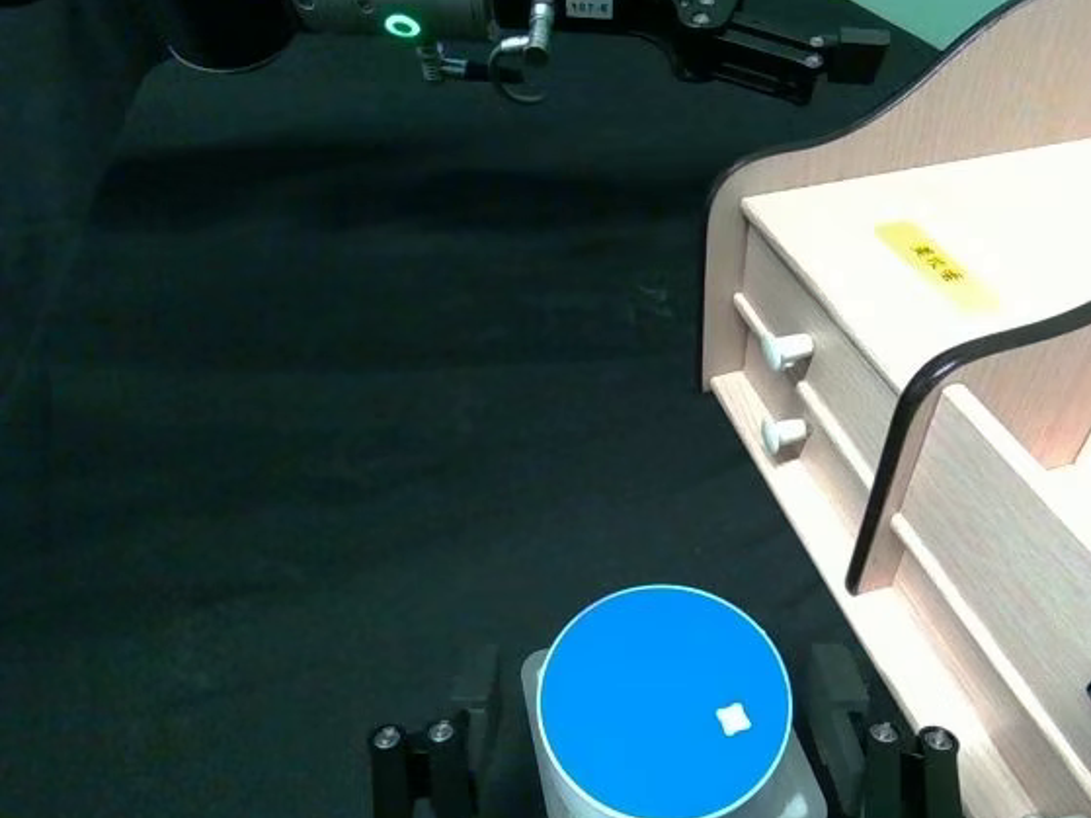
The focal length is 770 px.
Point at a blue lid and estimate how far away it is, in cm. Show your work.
Location: (666, 703)
Endpoints: (537, 703), (791, 703)
Span in pixels = 791 − 537 = 254 px
True span ≈ 5.4 cm
Depth = focal length × true span / span in pixels = 770 × 5.4 / 254 = 16.4 cm
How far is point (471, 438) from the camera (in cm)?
29.4
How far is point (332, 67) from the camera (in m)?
0.59
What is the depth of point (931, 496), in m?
0.19
